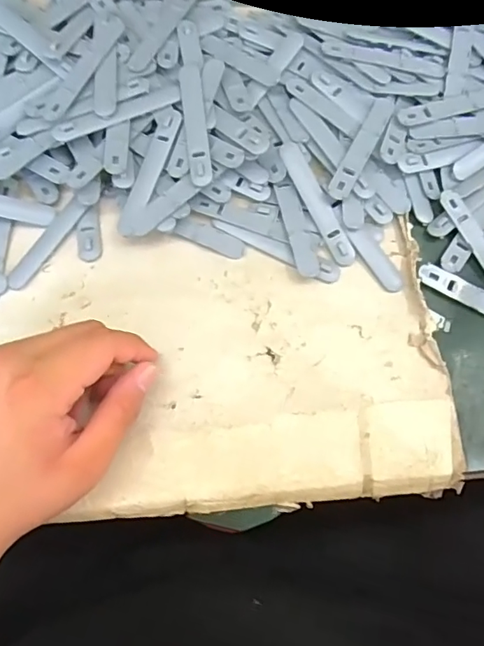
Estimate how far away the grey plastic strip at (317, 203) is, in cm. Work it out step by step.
Edges: (285, 143), (350, 265)
Real size ≈ 9.6 cm
Size in pixels = √((350 - 285)² + (265 - 143)²) = 138 px
Focal length ≈ 510 px
Depth = focal length × real size / size in pixels = 510 × 9.6 / 138 = 35.5 cm
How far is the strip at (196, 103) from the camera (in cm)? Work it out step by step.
Edges: (186, 19), (201, 187)
Real size ≈ 11.8 cm
Size in pixels = √((201 - 186)² + (187 - 19)²) = 169 px
Depth = focal length × real size / size in pixels = 510 × 11.8 / 169 = 35.6 cm
